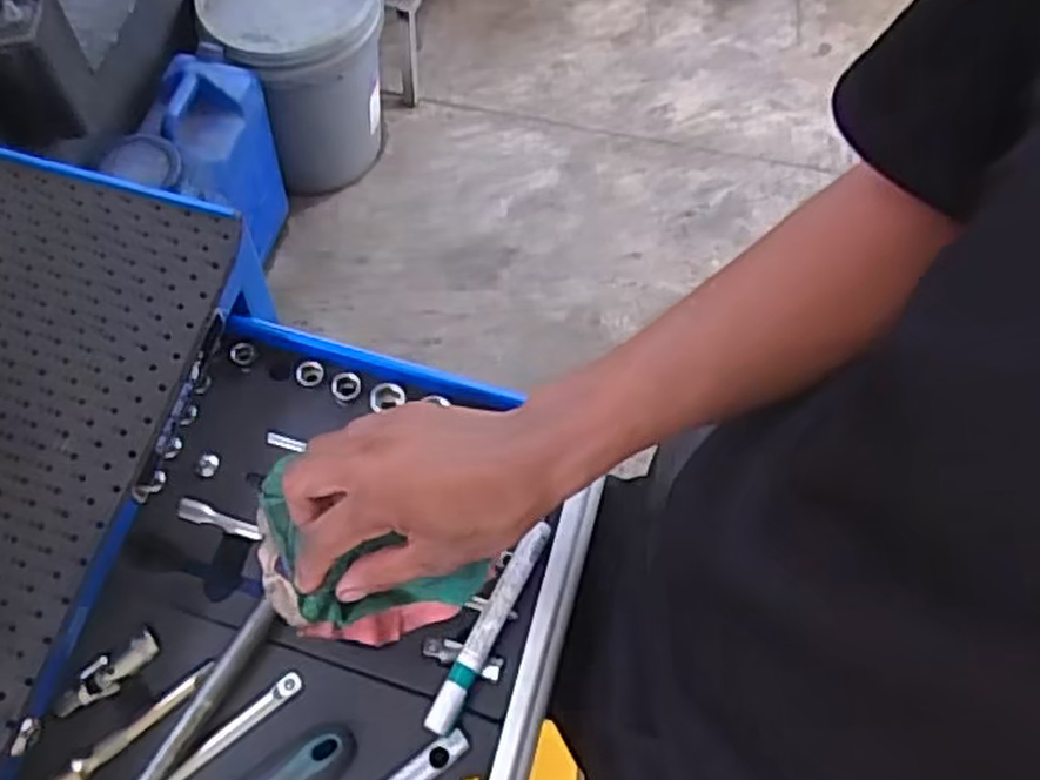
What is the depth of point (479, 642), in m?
0.557
